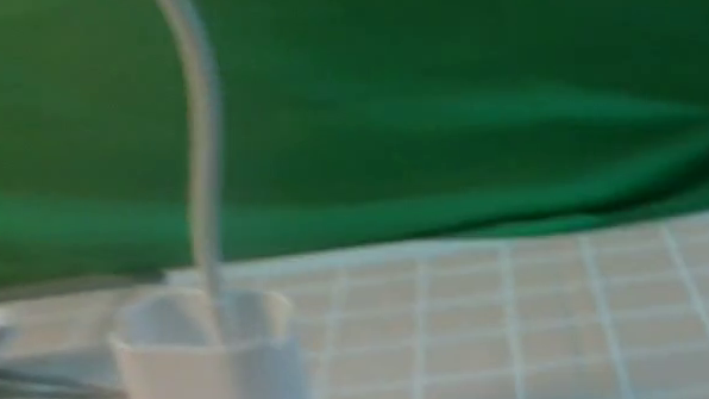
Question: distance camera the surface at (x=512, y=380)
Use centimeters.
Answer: 48.7 cm.

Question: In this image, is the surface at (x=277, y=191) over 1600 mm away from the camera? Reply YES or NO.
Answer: NO.

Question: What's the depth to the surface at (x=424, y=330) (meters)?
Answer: 0.543 m.

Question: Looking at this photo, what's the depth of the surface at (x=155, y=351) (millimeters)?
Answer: 391 mm.

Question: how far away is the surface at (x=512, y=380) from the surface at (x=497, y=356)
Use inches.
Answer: 0.9 in.

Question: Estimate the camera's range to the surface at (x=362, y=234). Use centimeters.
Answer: 64.1 cm.

